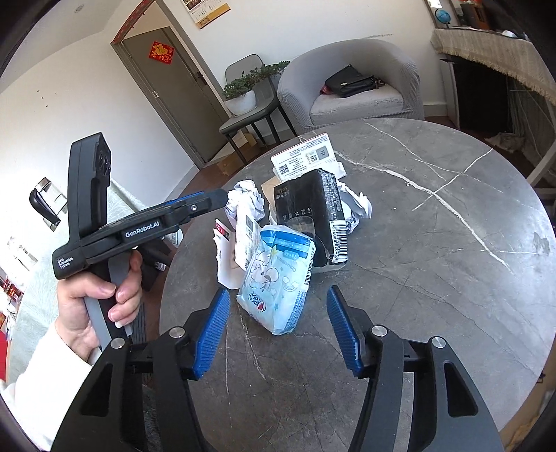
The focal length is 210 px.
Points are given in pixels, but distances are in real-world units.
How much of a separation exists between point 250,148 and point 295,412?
6.114ft

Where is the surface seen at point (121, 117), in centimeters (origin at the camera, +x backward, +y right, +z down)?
(-144.5, -154.2, -115.5)

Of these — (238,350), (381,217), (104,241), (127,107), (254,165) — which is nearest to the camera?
(104,241)

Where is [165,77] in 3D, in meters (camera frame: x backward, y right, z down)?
(-1.714, -1.297, -1.818)

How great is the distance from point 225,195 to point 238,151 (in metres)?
1.392

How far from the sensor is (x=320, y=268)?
0.149 meters

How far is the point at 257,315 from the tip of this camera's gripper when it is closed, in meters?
0.035

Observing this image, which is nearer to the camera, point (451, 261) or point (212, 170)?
point (451, 261)

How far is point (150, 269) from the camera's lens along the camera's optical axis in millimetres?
1229

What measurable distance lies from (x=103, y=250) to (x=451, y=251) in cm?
25.9

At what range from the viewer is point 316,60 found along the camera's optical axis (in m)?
1.005

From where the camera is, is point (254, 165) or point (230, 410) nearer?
point (230, 410)

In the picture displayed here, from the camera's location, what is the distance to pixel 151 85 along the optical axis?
160.3 cm

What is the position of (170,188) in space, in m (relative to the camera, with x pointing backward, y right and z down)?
(-2.047, -1.151, -0.489)

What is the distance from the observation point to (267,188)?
0.709ft

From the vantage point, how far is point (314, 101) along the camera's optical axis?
1.029 meters

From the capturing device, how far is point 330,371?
0.118 metres

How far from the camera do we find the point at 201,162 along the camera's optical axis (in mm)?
2326

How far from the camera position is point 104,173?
146 millimetres

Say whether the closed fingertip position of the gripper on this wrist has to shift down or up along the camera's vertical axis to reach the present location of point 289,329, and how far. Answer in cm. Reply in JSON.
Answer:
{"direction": "down", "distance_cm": 3.1}

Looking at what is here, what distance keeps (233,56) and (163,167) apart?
132.9 centimetres

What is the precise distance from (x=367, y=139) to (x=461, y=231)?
20.3 centimetres

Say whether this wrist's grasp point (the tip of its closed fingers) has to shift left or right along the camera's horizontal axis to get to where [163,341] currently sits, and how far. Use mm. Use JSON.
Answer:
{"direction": "left", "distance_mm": 45}

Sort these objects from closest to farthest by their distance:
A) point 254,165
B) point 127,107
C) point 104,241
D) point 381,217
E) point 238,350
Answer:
point 104,241 < point 238,350 < point 381,217 < point 254,165 < point 127,107

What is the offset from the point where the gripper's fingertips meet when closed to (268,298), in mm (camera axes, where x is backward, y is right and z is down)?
(-15, -7, 8)

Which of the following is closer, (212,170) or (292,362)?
(292,362)

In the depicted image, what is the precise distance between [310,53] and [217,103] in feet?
6.005
